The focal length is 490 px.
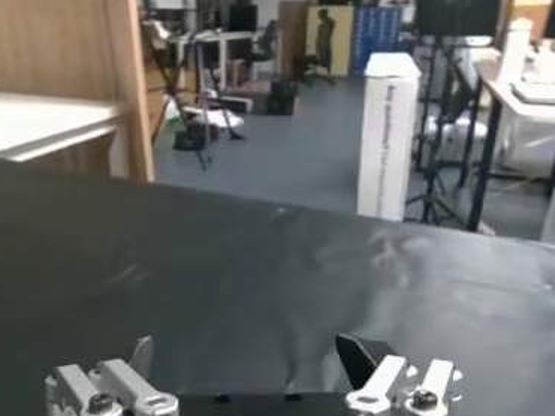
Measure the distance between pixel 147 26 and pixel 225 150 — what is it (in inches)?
44.45

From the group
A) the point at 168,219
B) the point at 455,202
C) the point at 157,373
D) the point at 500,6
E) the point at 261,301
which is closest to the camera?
the point at 157,373

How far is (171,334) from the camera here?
0.37m

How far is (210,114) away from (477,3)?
2996mm

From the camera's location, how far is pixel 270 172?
3.41 meters

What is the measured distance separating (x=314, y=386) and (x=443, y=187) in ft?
9.61

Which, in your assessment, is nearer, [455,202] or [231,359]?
[231,359]

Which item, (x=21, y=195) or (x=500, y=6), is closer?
(x=21, y=195)

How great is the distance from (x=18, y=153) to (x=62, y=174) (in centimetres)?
34.7

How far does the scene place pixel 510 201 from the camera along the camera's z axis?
2966 millimetres

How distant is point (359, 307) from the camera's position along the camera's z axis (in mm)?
422

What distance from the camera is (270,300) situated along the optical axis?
425mm

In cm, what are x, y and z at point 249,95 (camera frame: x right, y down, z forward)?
(-33.0, -124.5, 552.7)

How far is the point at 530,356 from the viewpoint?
37.2 centimetres

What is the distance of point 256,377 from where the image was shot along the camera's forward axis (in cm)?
33.3

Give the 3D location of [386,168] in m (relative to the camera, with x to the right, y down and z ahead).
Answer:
(0.254, -0.092, 1.208)

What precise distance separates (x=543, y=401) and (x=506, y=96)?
1.28 metres

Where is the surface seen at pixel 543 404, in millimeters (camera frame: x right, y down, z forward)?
(169, 126, 327)

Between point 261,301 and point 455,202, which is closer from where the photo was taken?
point 261,301

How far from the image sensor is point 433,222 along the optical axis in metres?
2.37

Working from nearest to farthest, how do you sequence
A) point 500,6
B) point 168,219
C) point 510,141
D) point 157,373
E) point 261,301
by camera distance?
1. point 157,373
2. point 261,301
3. point 168,219
4. point 500,6
5. point 510,141

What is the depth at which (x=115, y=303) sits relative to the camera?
408 mm

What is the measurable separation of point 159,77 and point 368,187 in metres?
3.36
